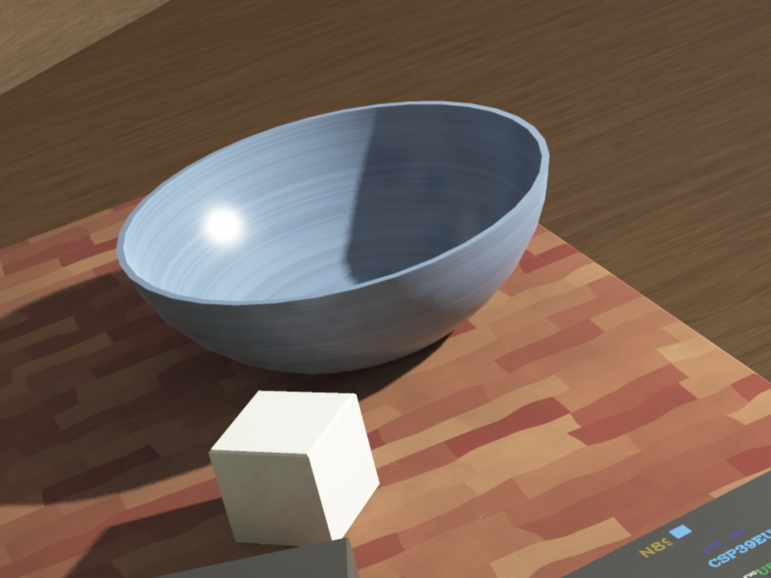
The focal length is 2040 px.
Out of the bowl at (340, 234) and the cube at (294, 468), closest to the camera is the cube.
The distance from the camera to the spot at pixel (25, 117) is 3.963m.
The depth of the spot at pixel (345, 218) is 0.918m.
